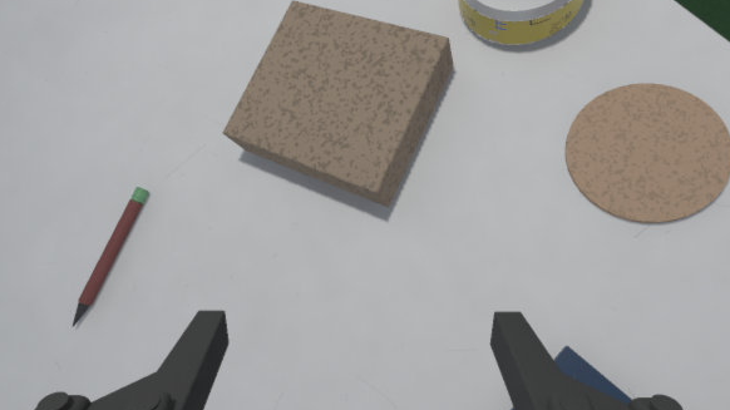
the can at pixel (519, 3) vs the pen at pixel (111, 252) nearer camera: the can
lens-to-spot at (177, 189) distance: 37.2 cm
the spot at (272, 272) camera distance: 33.2 cm
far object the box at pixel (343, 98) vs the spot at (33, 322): the spot at (33, 322)
